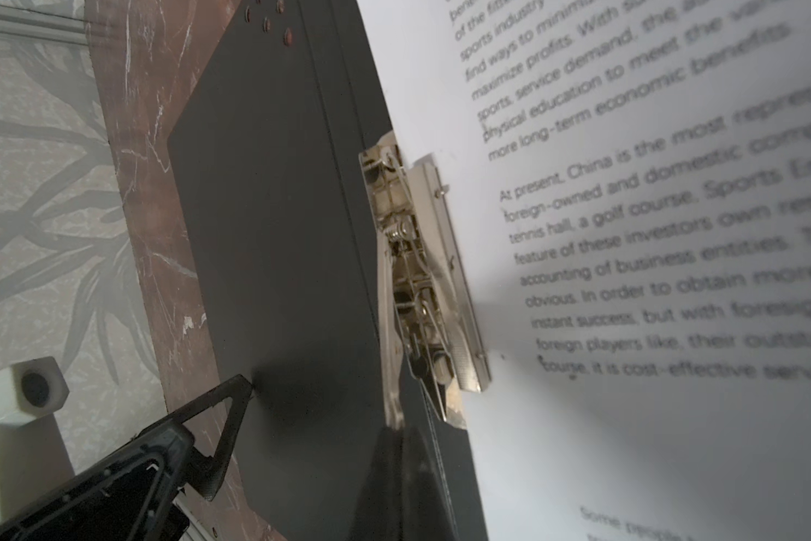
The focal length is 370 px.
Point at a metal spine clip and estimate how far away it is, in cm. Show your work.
Pixel: (429, 329)
Edge pixels: (414, 165), (439, 416)
Apparent size = sqrt((439 - 414)**2 + (416 - 165)**2) = 252 px
True size ~ 8.2 cm
Distance from the camera = focal length * true size / apparent size = 370 * 8.2 / 252 = 12.0 cm
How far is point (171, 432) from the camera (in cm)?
17.2
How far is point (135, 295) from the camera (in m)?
0.61
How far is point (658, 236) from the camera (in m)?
0.08
